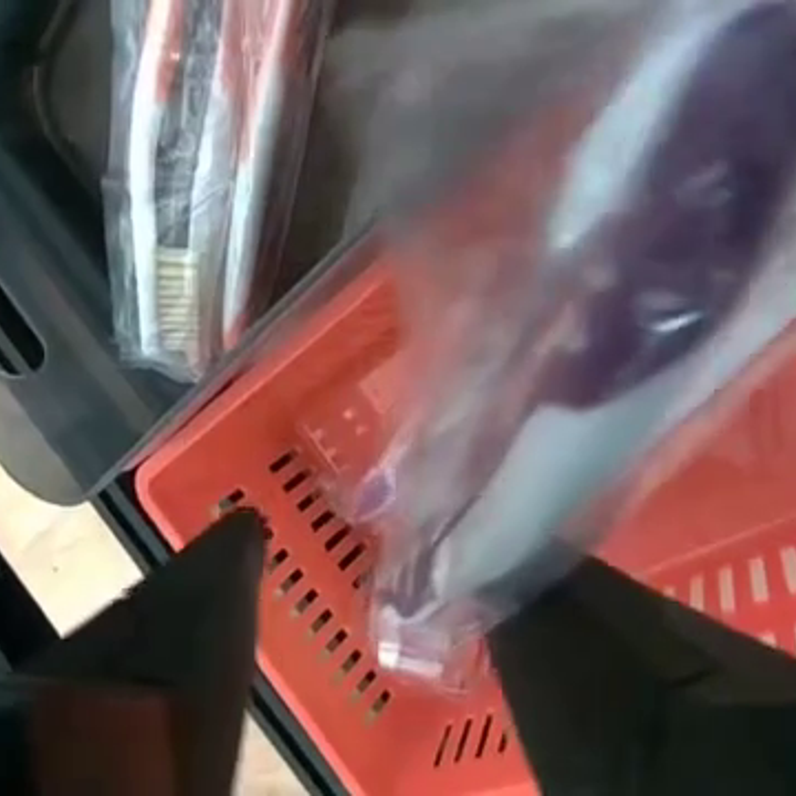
Q1. Does the wrapper seen at column 213, row 56 lie closer than 2 inches to the tips of the claw? (Y/N)
A1. N

